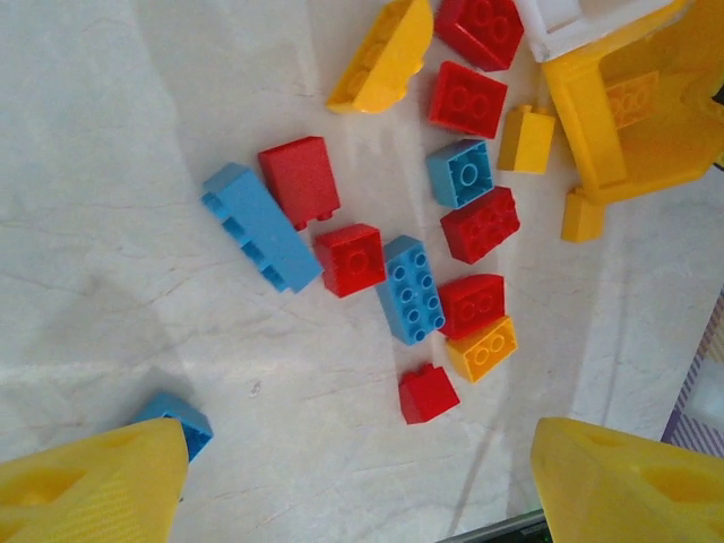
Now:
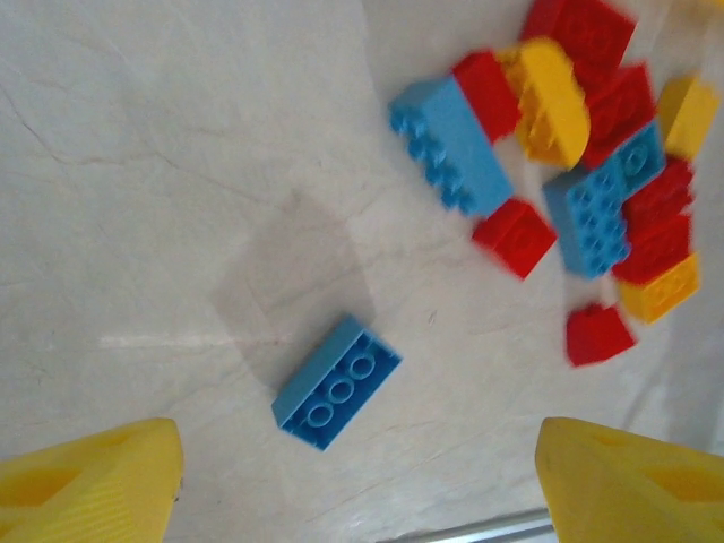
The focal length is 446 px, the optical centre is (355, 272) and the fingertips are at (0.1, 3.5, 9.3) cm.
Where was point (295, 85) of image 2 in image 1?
[88, 175]
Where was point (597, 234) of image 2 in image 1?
[415, 303]
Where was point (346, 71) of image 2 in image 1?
[148, 160]
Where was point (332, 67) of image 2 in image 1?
[130, 157]
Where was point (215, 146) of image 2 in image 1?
out of view
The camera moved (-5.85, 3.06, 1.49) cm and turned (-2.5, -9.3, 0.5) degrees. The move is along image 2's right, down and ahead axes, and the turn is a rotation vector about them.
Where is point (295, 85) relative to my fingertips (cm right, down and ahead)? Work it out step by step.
In image 1: (88, 175)
Lens distortion: small
Corrected for the turn = (88, 175) rotated by (2.5, 9.3, -0.5) degrees = (175, 165)
Disparity in x = 175 - 295 = -120 px
Pixels from centre = 175 - 355 = -180 px
Depth = (focal length * move right - pixels from centre * move ahead) / disparity = (446 * (-5.85) - (-180) * 1.49) / (-120) = (-2609.1 - (-268.2)) / (-120) = -2340.9 / (-120) = 19.5 cm
Right of the camera = (x - centre x) * depth / focal length = (295 - 355) * 19.5 / 446 = -2.6 cm
Down from the camera = (y - centre y) * depth / focal length = (85 - 272) * 19.5 / 446 = -8.2 cm
From the fingertips = (right, down, depth) - fingertips = (-2.6, -8.2, 19.5) - (0.1, 3.5, 9.3) = (-2.7, -11.7, 10.2) cm
Would the fingertips close on that exact spot? no
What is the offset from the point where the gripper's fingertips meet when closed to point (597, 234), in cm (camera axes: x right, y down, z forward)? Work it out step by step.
In image 1: (415, 303)
Lens distortion: small
Corrected for the turn = (415, 303) rotated by (2.5, 9.3, -0.5) degrees = (491, 283)
Disparity in x = 491 - 597 = -106 px
Pixels from centre = 491 - 355 = 136 px
Depth = (focal length * move right - pixels from centre * move ahead) / disparity = (446 * (-5.85) - 136 * 1.49) / (-106) = (-2609.1 - 202.64) / (-106) = -2811.74 / (-106) = 26.5 cm
Right of the camera ~ 14.6 cm
Down from the camera ~ -2.3 cm
From the fingertips = (right, down, depth) - fingertips = (14.6, -2.3, 26.5) - (0.1, 3.5, 9.3) = (14.5, -5.8, 17.2) cm
Would the fingertips close on that exact spot? no
